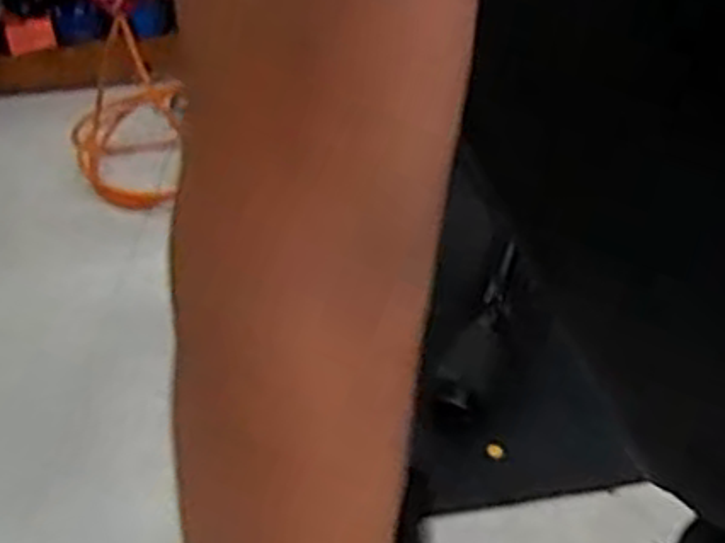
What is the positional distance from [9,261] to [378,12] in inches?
49.72

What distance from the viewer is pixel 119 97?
1.597 metres

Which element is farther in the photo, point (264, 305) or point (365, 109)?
point (264, 305)

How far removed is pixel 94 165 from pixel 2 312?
26.4 cm

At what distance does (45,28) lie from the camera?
191.5 cm

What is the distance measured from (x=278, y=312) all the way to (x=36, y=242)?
126.6 cm

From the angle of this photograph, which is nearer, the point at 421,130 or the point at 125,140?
the point at 421,130

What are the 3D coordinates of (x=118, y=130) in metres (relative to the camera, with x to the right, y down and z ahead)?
(-0.362, -0.213, 1.571)

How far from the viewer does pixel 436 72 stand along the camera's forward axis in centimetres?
26.7

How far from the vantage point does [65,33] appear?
188.8cm

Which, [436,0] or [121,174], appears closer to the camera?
[436,0]

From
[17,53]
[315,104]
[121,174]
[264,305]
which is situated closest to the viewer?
[315,104]

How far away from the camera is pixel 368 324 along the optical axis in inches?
11.96

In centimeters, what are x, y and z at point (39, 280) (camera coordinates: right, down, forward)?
(-42.0, 0.9, 139.9)

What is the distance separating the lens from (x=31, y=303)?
1.361m

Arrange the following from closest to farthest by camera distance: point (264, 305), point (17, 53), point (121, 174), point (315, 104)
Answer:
point (315, 104), point (264, 305), point (121, 174), point (17, 53)

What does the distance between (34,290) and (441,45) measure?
1.232 metres

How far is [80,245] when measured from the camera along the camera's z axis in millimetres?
1432

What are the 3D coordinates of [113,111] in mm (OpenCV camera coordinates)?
(-373, -244, 1586)

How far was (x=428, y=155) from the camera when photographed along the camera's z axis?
0.278 m

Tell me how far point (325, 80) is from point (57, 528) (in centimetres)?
67.4

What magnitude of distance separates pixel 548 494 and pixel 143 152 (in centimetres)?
91.3

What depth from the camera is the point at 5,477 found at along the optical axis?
3.364ft
